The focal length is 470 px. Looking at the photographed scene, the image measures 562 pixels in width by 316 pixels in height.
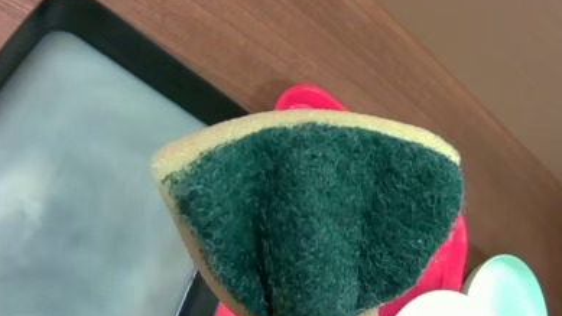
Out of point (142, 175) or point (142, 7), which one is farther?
point (142, 7)

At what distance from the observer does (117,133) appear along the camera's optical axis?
343 millimetres

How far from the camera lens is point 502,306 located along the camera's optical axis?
0.573 meters

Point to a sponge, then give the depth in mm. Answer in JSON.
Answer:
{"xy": [312, 218], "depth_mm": 82}

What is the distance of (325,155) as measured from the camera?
0.274ft

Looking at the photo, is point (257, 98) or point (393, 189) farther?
point (257, 98)

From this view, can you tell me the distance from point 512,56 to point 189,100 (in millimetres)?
432

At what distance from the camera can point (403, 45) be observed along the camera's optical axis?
58.5cm

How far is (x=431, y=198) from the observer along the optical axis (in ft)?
0.283

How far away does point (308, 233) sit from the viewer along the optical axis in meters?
0.081

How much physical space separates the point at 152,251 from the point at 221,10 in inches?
8.68

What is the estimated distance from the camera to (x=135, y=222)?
334 millimetres

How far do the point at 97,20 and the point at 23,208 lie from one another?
5.14 inches

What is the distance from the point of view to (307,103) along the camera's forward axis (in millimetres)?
449

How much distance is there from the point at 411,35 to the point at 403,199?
0.558m

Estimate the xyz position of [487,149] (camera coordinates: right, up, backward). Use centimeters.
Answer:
(29.6, 1.3, -65.0)

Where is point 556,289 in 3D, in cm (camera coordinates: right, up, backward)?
(42.7, -20.3, -68.1)

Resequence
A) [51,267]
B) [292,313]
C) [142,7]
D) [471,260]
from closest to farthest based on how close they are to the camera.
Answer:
[292,313] < [51,267] < [142,7] < [471,260]
